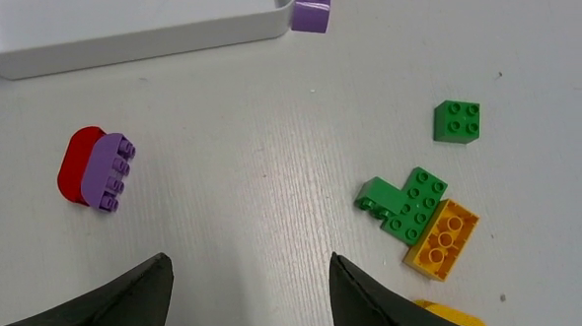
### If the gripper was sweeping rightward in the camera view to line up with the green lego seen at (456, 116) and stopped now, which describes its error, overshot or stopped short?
stopped short

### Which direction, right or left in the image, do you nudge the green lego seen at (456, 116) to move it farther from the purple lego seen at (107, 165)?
right

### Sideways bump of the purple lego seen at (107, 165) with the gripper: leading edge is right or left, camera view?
left

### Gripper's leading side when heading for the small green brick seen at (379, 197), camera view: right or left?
right

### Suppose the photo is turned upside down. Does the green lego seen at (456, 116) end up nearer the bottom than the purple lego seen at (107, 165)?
yes

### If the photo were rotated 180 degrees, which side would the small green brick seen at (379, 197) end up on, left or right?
left

